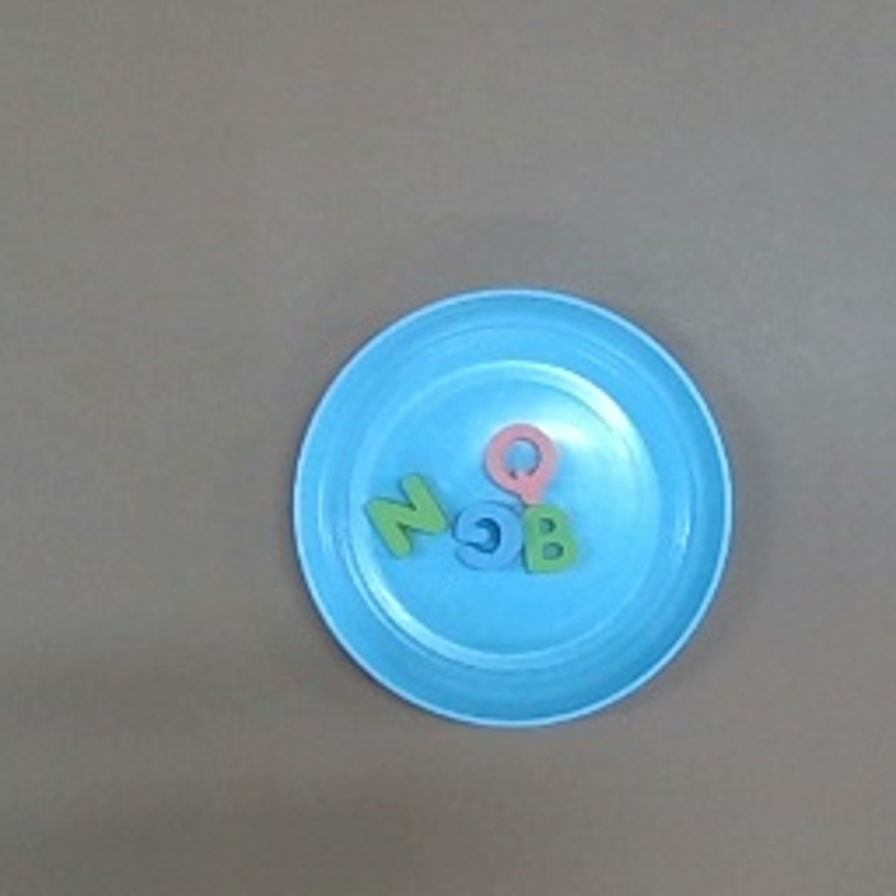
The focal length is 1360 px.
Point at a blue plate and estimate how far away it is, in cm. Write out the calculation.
Position in the image: (509, 470)
Endpoints: (295, 509), (729, 509)
Span in the image = 729 − 295 = 434 px
Actual span ≈ 19.6 cm
Depth = focal length × actual span ÷ span in the image = 1360 × 19.6 ÷ 434 = 61.4 cm
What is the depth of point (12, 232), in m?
0.630
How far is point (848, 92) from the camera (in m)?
0.621
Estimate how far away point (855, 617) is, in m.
0.635
